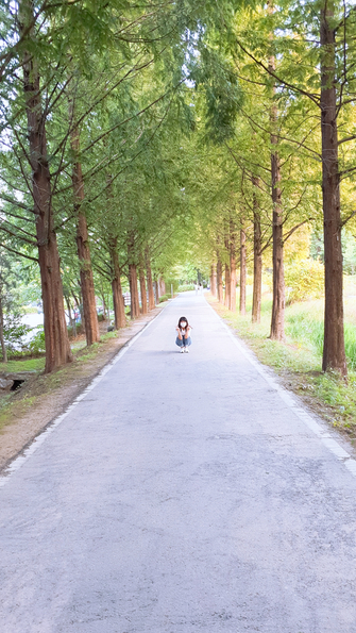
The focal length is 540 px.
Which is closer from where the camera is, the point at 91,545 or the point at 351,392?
the point at 91,545

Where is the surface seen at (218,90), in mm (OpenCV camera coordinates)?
(728, -4066, 9723)

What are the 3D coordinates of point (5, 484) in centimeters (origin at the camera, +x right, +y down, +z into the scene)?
(-177, 173, 555)

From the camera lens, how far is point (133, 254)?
28.3m

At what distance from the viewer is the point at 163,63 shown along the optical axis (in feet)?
37.5

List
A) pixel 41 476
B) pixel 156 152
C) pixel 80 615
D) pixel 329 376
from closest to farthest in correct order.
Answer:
pixel 80 615 → pixel 41 476 → pixel 329 376 → pixel 156 152

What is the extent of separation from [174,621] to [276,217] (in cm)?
1448

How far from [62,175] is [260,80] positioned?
750 centimetres

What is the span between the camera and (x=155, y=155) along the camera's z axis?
12355 millimetres

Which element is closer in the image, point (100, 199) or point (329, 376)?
point (329, 376)

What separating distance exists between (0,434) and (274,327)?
1109cm

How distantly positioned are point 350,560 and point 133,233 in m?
24.1

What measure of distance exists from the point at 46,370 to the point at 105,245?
43.2 ft

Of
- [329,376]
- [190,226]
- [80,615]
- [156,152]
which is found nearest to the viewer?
[80,615]

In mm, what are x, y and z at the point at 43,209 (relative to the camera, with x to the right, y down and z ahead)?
(-3351, -2666, 13331)

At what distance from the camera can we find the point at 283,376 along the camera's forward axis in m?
11.1

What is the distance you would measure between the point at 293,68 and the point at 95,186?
8600mm

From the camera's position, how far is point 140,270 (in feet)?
118

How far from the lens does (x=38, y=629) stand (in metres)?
3.12

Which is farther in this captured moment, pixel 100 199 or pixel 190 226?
pixel 190 226

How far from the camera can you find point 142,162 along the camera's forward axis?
482 inches

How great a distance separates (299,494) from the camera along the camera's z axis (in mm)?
4939

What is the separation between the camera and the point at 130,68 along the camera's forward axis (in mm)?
13487
